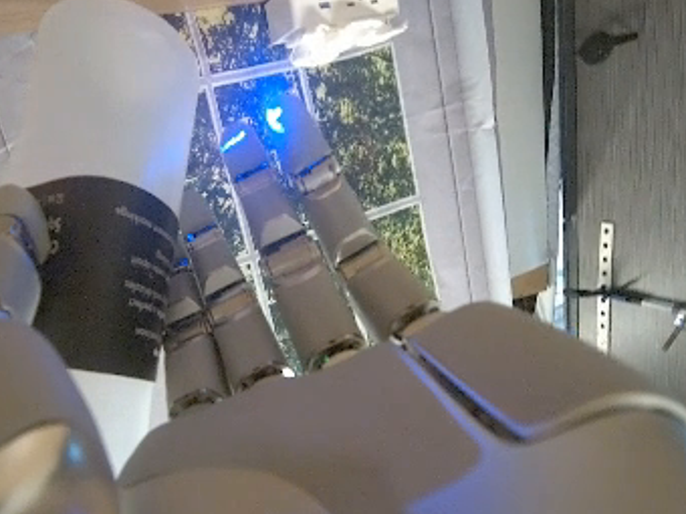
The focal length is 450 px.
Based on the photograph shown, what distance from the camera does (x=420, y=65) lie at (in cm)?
59.2

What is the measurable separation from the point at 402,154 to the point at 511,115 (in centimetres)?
18.4

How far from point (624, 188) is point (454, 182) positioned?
25.8 cm

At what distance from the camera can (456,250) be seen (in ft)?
2.219

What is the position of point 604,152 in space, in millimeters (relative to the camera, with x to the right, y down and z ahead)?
(356, -134, 731)

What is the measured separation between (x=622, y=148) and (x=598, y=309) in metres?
0.252

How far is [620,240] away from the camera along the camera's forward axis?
2.506 feet

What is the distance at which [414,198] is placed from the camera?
24.54 inches

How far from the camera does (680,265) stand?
0.720 metres

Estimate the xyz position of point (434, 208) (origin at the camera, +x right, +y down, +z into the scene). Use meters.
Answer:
(0.114, -0.058, 0.639)

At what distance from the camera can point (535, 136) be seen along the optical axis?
0.714m

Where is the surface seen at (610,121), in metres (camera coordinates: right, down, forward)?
(0.351, -0.168, 0.709)

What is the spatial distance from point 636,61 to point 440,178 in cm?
27.0

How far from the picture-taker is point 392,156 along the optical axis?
59.8 centimetres

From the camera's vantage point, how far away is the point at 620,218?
2.463 ft

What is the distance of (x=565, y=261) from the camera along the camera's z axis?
2.599ft
